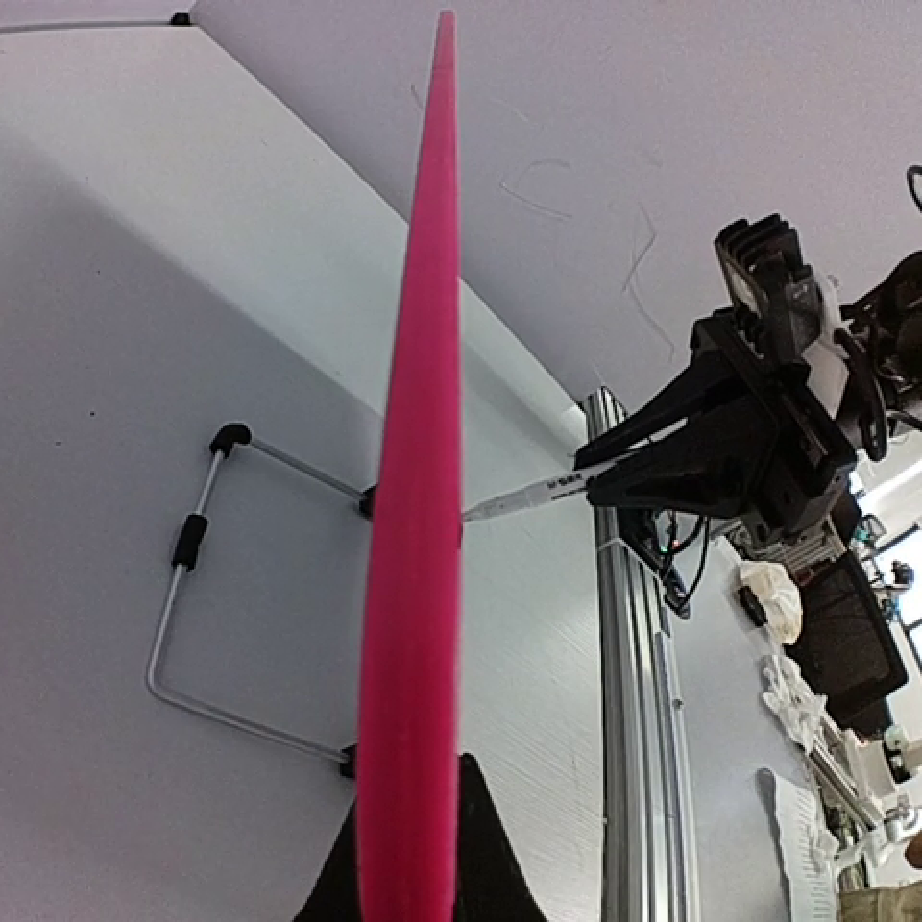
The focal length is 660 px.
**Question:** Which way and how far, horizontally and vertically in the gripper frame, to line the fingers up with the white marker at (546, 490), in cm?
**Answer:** 5.2 centimeters right and 4.2 centimeters down

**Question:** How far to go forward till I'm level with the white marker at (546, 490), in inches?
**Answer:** 6.8 inches

